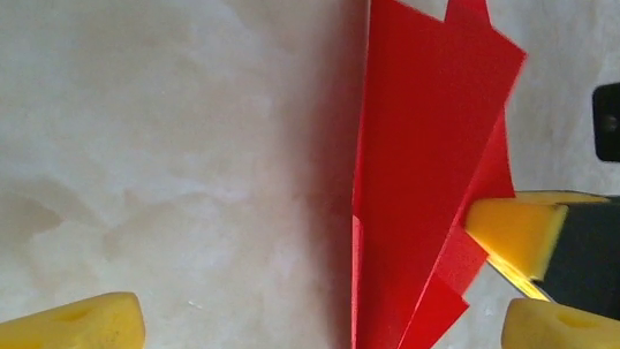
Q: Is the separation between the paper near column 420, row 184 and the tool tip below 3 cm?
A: No
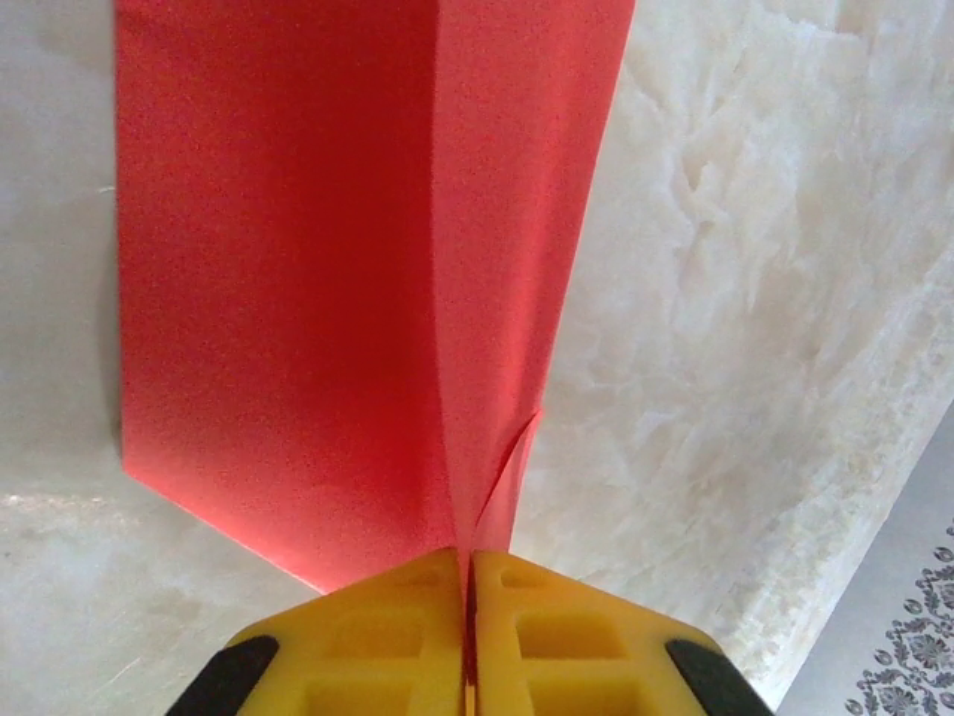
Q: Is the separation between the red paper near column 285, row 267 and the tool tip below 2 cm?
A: No
